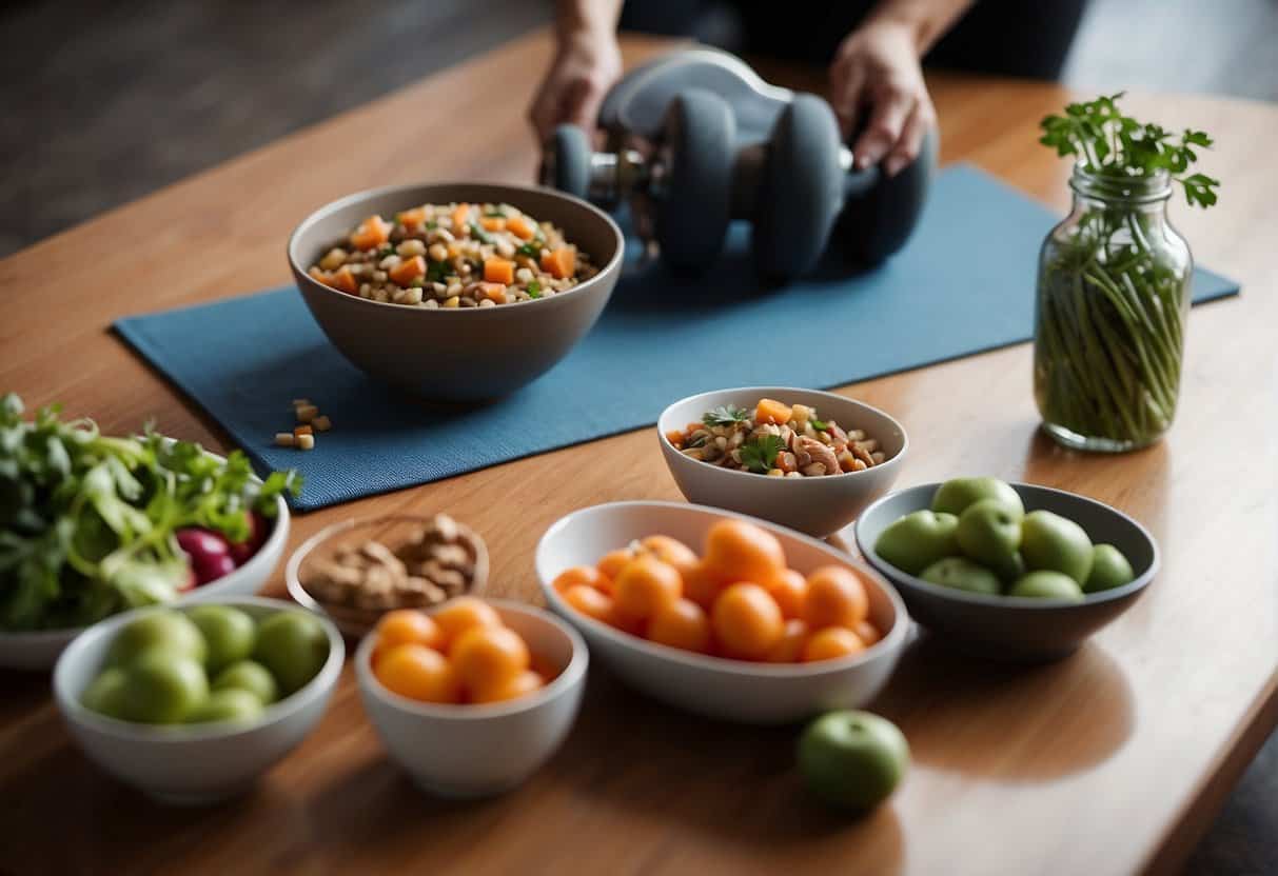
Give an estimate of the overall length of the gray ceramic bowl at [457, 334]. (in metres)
0.18 meters.
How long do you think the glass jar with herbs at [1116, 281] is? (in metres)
0.20 meters.
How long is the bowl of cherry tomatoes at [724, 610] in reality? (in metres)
0.18 meters.
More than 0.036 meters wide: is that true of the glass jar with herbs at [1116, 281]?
Yep.
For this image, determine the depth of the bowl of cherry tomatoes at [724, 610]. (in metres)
1.06 meters.
